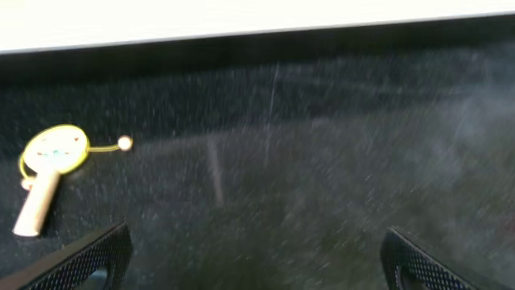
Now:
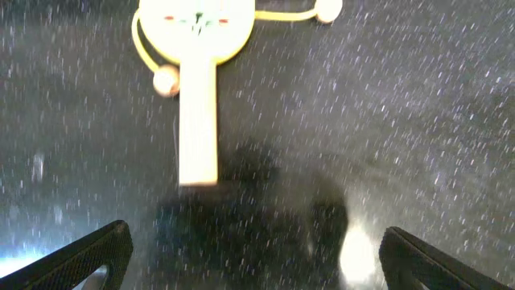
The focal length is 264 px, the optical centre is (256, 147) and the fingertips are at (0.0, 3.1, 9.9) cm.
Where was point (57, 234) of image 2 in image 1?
out of view
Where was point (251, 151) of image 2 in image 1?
[71, 218]
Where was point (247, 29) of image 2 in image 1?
[80, 156]
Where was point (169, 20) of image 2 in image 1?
[39, 155]
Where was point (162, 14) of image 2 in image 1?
[36, 151]
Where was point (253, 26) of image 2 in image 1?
[89, 155]
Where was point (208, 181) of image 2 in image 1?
[33, 234]
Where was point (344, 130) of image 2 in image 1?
[127, 202]
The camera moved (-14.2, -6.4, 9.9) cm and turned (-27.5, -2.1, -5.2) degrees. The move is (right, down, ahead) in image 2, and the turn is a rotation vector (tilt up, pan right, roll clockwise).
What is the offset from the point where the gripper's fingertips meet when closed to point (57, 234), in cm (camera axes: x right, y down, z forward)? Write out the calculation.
In image 1: out of view, so can't triangulate
Estimated depth ≈ 11.3 cm
Right of the camera = (x - centre x) * depth / focal length = (57 - 256) * 11.3 / 264 = -8.5 cm
Down from the camera = (y - centre y) * depth / focal length = (234 - 147) * 11.3 / 264 = 3.7 cm
From the fingertips = (right, down, depth) - fingertips = (-8.5, 3.7, 11.3) - (0.0, 3.1, 9.9) = (-8.5, 0.6, 1.4) cm
Between the fingers? no
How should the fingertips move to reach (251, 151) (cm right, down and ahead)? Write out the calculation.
In image 1: (71, 218)
Lens distortion: small
With the camera's turn undone = (71, 218) rotated by (27.5, 2.1, 5.2) degrees = (85, 72)
Shift in x = 85 - 251 = -166 px
Pixels from centre = 85 - 256 = -171 px
Depth = (focal length * move right - pixels from centre * move ahead) / shift = (264 * (-14.2) - (-171) * 9.9) / (-166) = (-3748.8 - (-1692.9)) / (-166) = -2055.9 / (-166) = 12.4 cm
Right of the camera = (x - centre x) * depth / focal length = (251 - 256) * 12.4 / 264 = -0.2 cm
Down from the camera = (y - centre y) * depth / focal length = (151 - 147) * 12.4 / 264 = 0.2 cm
From the fingertips = (right, down, depth) - fingertips = (-0.2, 0.2, 12.4) - (0.0, 3.1, 9.9) = (-0.2, -2.9, 2.5) cm
Between the fingers? no
